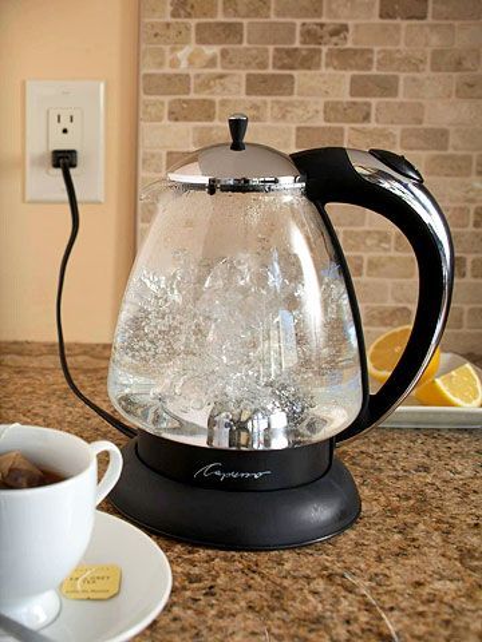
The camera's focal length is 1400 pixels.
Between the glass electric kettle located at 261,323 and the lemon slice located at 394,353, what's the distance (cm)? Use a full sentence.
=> A straight line from the glass electric kettle located at 261,323 to the lemon slice located at 394,353 would be 28.4 centimetres long.
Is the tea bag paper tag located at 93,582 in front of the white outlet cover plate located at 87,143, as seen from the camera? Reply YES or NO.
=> YES
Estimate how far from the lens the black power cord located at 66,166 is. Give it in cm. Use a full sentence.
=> The estimated depth of the black power cord located at 66,166 from the camera is 123.6 centimetres.
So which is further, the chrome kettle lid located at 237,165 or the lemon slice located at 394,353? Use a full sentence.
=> Of the chrome kettle lid located at 237,165 and the lemon slice located at 394,353, the one farther from the camera is the lemon slice.
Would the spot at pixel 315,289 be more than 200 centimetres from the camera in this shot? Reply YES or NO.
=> NO
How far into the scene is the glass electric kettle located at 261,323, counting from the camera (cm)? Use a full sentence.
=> The distance from the camera to the glass electric kettle located at 261,323 is 83.8 centimetres.
